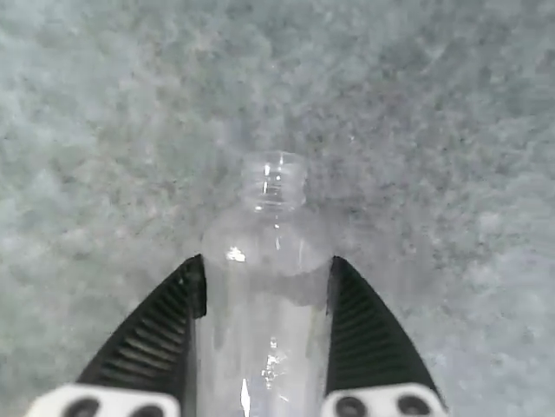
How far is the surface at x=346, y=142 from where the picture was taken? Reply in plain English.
The depth is 5.5 inches.

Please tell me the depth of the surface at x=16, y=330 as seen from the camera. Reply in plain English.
I'd estimate 6.5 inches.

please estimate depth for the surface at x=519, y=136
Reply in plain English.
The surface at x=519, y=136 sits about 5.5 inches away.

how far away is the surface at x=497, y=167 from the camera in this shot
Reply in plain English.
5.7 inches from the camera.

